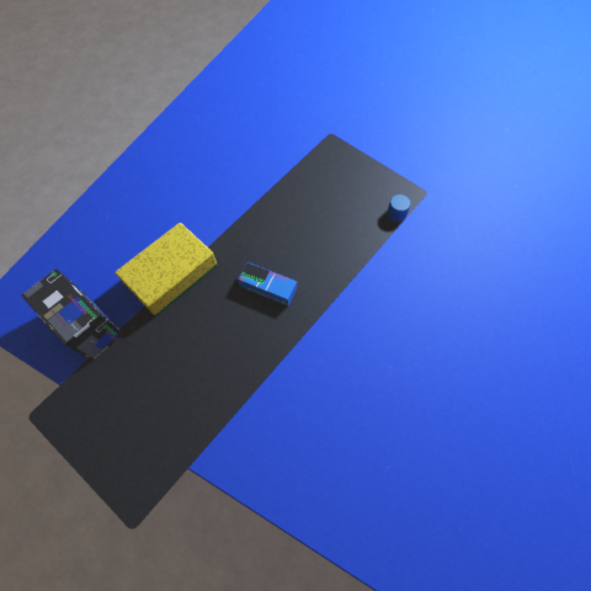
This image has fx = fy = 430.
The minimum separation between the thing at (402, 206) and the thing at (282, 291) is 18.5 centimeters.
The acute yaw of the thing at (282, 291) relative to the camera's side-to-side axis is 24 degrees.
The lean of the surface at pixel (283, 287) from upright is 89 degrees.
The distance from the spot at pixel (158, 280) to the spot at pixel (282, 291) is 16.7 centimeters.
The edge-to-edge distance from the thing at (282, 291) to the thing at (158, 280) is 4.5 centimeters.
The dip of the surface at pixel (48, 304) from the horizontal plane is 0 degrees.
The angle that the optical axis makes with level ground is 65 degrees.
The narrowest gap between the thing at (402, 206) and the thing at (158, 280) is 27.0 centimeters.
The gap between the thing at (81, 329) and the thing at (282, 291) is 16.9 centimeters.
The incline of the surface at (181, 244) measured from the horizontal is 0 degrees.
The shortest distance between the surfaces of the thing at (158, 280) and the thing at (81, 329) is 4.5 centimeters.
